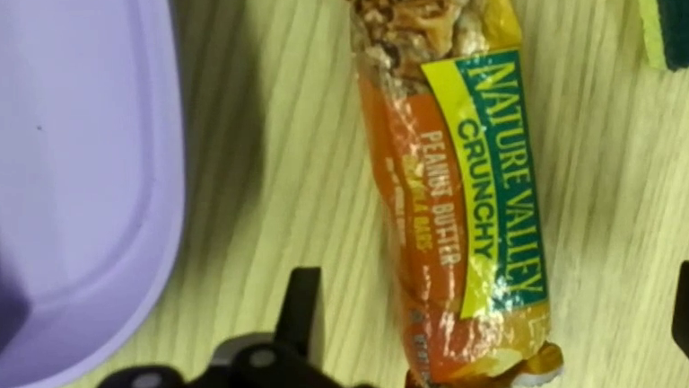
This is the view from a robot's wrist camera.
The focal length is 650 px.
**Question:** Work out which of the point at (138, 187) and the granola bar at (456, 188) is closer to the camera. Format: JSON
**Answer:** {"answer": "granola bar at (456, 188)"}

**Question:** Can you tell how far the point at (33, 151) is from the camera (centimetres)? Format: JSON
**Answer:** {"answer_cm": 19.1}

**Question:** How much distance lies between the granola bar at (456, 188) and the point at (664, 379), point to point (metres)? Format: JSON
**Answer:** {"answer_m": 0.100}

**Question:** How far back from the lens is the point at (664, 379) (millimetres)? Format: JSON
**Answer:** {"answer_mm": 198}

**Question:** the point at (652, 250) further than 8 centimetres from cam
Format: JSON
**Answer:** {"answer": true}

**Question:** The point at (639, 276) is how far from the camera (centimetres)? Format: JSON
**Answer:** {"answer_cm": 19.2}

